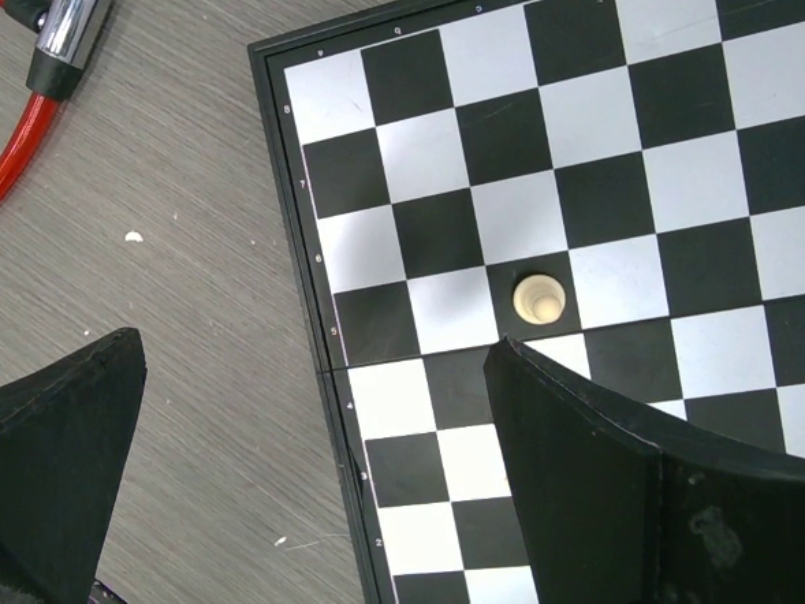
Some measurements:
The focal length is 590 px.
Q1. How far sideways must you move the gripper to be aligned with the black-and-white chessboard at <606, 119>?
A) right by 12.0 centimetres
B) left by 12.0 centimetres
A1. A

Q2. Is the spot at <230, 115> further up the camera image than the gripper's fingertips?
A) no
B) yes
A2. B

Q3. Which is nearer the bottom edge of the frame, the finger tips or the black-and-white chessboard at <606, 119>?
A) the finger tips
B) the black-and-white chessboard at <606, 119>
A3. A

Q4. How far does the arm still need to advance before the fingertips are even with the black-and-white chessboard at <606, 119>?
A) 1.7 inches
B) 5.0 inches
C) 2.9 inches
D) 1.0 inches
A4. B

